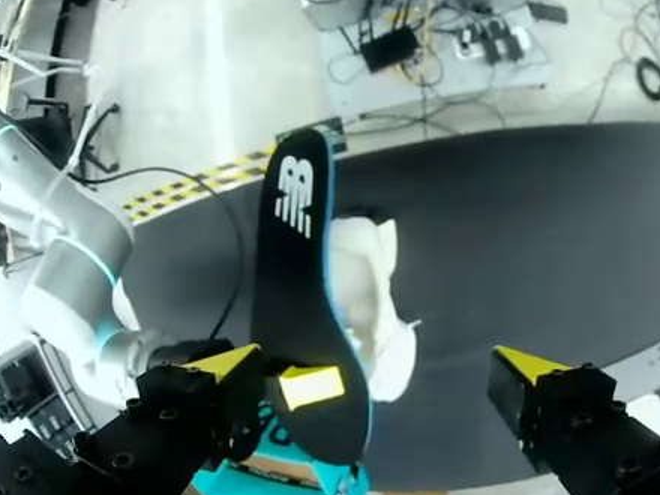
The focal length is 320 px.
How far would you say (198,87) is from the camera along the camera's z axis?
133.8cm

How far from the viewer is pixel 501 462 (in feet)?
1.517

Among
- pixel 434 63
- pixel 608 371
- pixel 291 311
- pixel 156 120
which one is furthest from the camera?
pixel 156 120

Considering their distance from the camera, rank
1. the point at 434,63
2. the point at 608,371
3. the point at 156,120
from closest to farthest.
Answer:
the point at 608,371, the point at 434,63, the point at 156,120

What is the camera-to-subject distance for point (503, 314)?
402 millimetres

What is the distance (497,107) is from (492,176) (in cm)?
77.6

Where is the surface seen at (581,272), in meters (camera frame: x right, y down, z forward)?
(0.356, 0.040, 0.349)

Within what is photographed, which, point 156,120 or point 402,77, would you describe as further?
point 156,120

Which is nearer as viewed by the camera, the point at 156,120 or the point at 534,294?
the point at 534,294

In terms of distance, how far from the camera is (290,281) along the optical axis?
21.5 centimetres

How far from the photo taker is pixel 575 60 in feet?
2.533

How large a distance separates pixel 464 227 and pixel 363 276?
15.5 centimetres

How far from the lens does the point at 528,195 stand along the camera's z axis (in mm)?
356

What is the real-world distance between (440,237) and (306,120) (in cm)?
95.4

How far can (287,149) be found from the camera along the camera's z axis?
225 mm

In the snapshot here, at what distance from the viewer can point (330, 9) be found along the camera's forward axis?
2.590ft

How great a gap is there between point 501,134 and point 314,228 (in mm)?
306

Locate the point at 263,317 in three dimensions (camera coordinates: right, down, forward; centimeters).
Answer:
(-5.0, 5.1, 22.7)

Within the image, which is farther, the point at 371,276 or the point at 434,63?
the point at 434,63

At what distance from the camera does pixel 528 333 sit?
0.395 meters

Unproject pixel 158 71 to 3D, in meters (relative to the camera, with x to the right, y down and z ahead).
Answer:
(-1.027, -0.969, 1.413)

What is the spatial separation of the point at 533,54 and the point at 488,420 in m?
1.102

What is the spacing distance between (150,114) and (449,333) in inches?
71.71
